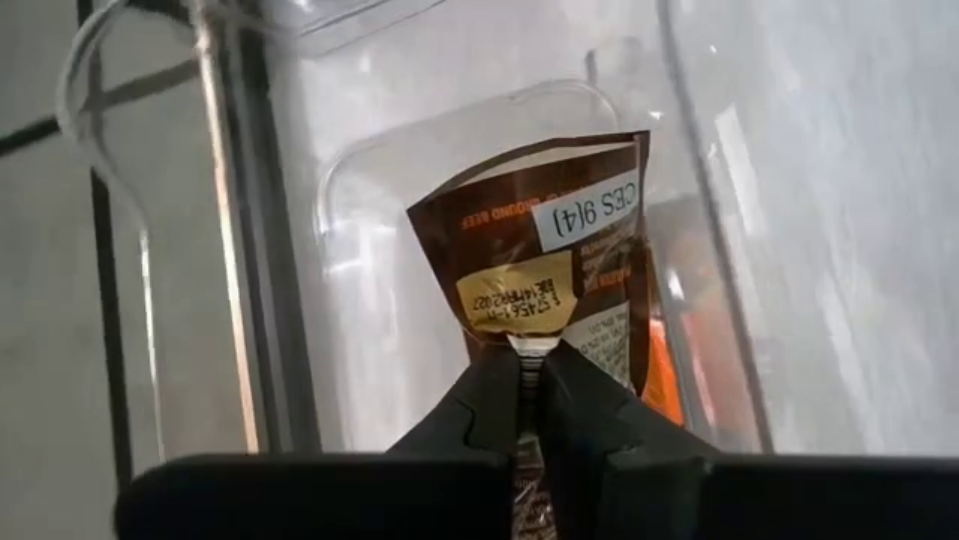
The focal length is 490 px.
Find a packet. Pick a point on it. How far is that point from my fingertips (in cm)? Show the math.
Where the fingertips would meet: pixel (527, 359), depth ≈ 11.0 cm
Packet: pixel (547, 270), depth ≈ 9.7 cm
Forward = object depth - fingertip depth = 9.7 - 11.0 = -1.3 cm
Right of the fingertips ≈ 0.3 cm
Down from the fingertips ≈ -2.0 cm
Distance = sqrt(forward^2 + right^2 + down^2) = sqrt((-1.3)^2 + 0.3^2 + (-2.0)^2) = 2.4 cm
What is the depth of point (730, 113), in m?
0.183
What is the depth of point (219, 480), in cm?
3.4
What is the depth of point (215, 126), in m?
0.249
